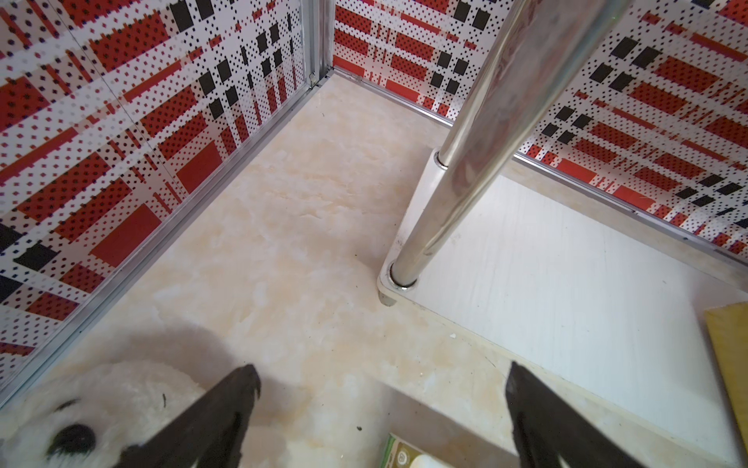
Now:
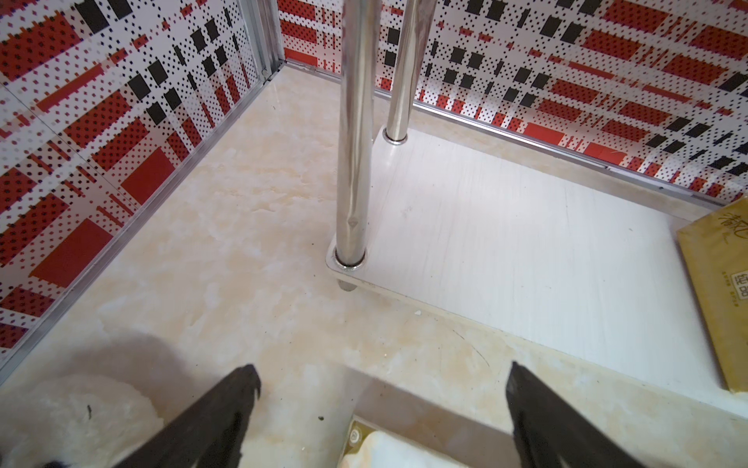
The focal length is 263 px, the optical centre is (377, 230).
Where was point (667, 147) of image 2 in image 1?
[696, 200]
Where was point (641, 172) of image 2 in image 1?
[666, 220]
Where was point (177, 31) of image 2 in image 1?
[246, 33]
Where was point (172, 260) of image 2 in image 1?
[224, 255]
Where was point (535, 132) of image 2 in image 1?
[568, 168]
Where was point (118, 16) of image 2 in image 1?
[202, 17]
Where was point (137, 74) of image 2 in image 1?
[207, 71]
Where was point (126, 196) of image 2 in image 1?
[178, 185]
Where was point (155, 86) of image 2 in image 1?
[220, 83]
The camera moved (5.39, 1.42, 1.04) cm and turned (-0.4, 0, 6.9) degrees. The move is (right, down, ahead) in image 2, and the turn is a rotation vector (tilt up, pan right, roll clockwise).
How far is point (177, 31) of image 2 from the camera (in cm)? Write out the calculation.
In image 1: (246, 33)
Lens distortion: small, but non-square pixels can throw off triangulation
Depth by eye ≈ 33.1 cm
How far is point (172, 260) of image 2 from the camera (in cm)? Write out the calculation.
In image 1: (224, 255)
Lens distortion: small
With the camera's turn undone = (224, 255) rotated by (0.4, 0, -6.9) degrees = (228, 271)
Parallax in x = 228 - 172 = 56 px
Pixels from centre = 228 - 377 = -149 px
Depth = (focal length × move right - pixels from centre × move ahead) / parallax = (263 × 5.39 - (-149) × 1.04) / 56 = (1417.57 - (-154.96)) / 56 = 1572.53 / 56 = 28.1 cm
